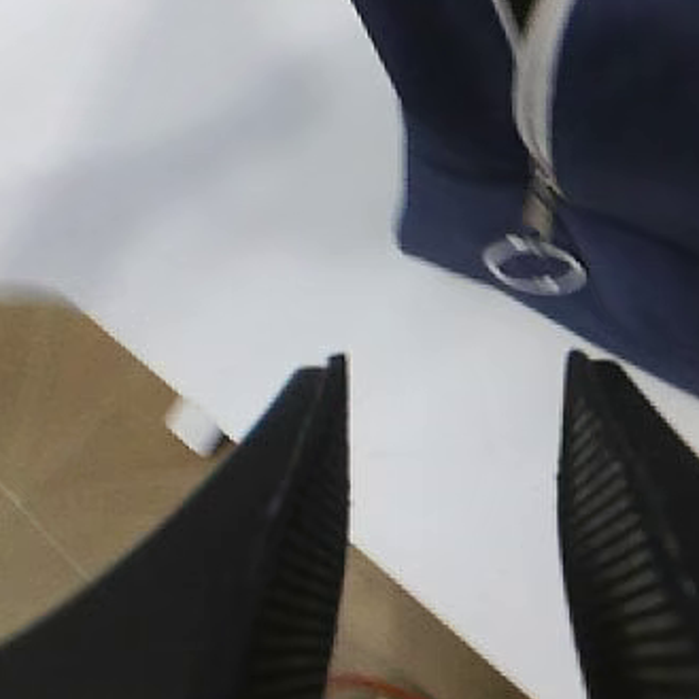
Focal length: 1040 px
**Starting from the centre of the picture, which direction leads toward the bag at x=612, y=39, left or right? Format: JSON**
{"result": "right"}

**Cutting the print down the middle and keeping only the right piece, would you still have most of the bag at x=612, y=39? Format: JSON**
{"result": "yes"}

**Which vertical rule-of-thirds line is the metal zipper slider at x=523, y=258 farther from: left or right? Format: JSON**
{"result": "left"}

